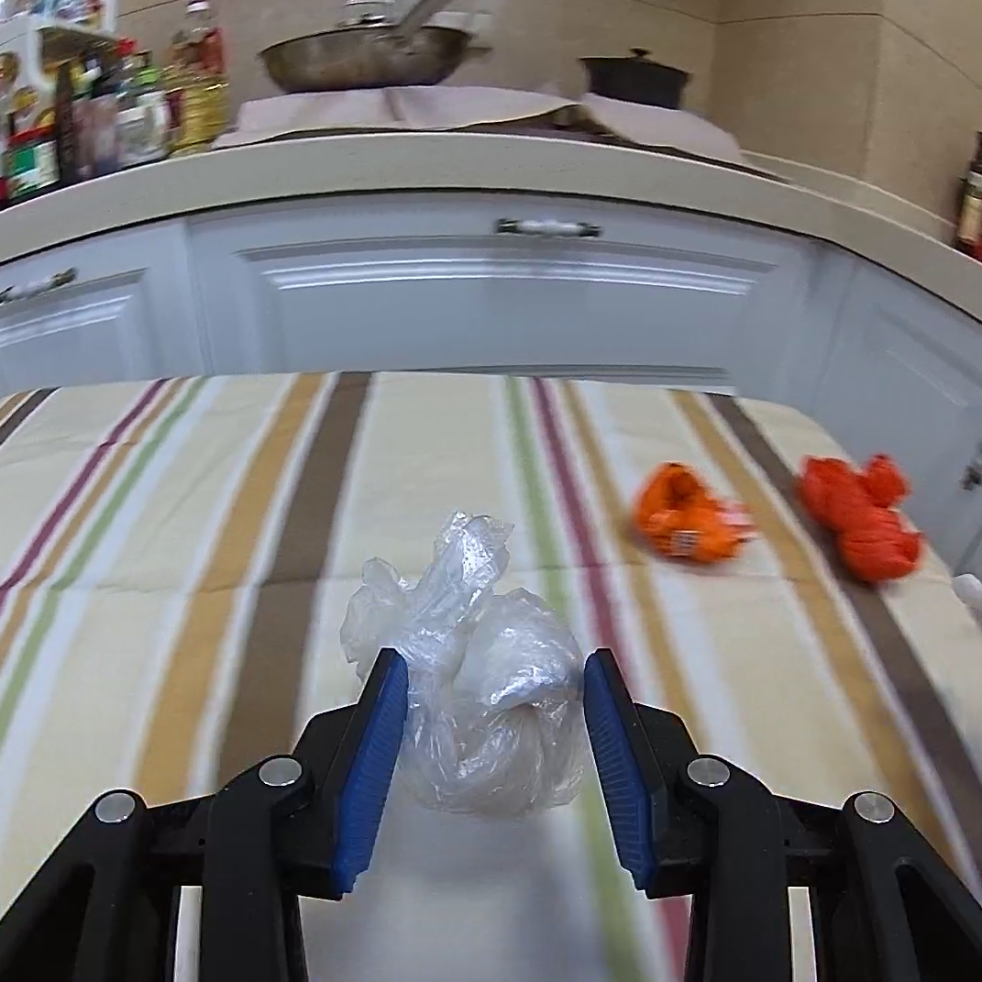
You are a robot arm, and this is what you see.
compared to the red-orange plastic bag at (x=858, y=521), the orange wrapper is more to the left in this shot.
With the wok as the reference, the black pot at (x=634, y=76) lies to the right in the picture.
Vertical direction in the photo, the wok to the red-orange plastic bag at (x=858, y=521): down.
toward the orange wrapper, the camera-relative depth direction for the black pot at (x=634, y=76): closer
Sliding the orange wrapper over to the black pot at (x=634, y=76) would move it in the image in this vertical direction: up.
